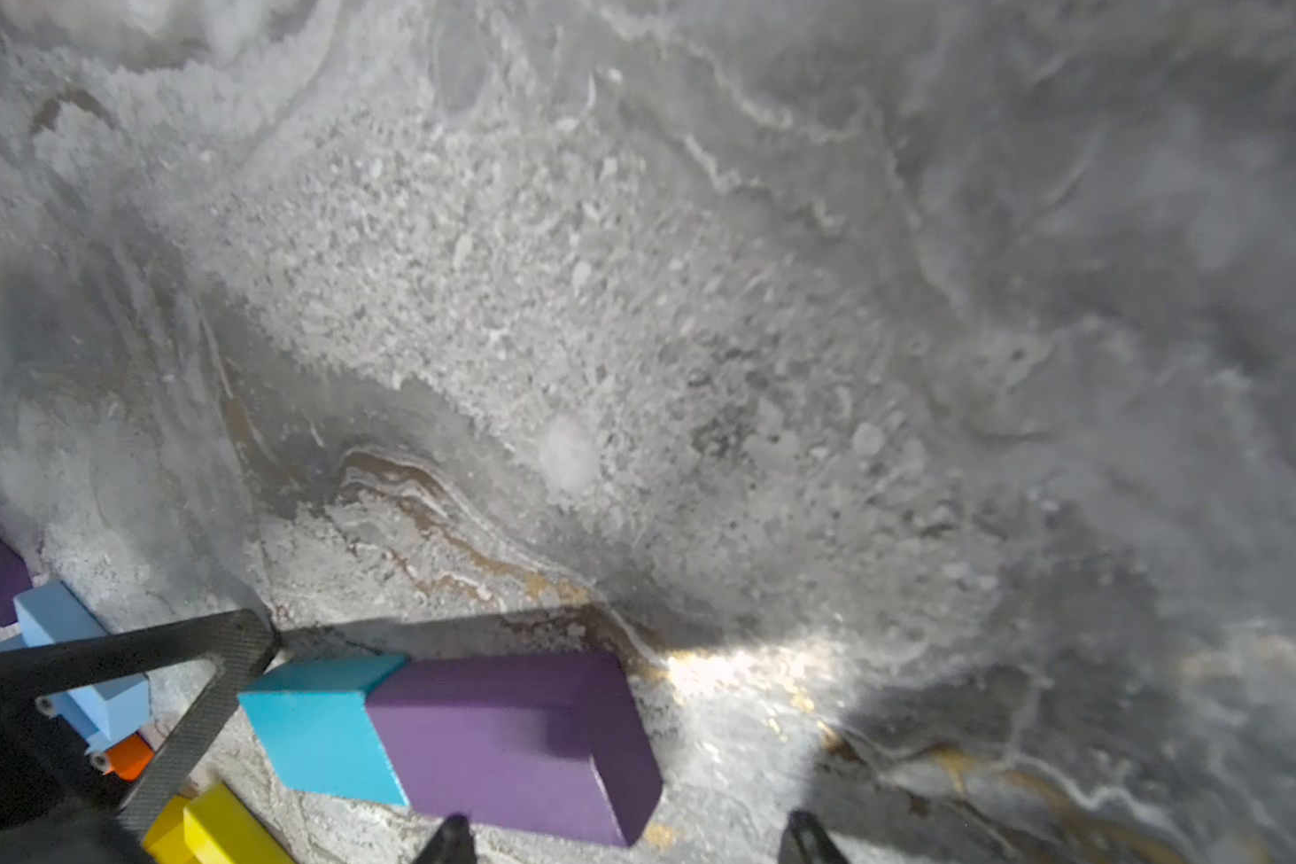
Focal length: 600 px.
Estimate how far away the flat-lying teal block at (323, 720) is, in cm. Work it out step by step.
Actual size ≈ 3.3 cm
Opposite edges: (323, 661), (324, 793)
Size in the image = √((324 - 323)² + (793 - 661)²) = 132 px
Depth = focal length × actual size / size in the image = 600 × 3.3 / 132 = 15.0 cm
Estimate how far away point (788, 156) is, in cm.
7.1
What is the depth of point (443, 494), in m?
0.12
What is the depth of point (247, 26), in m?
0.10
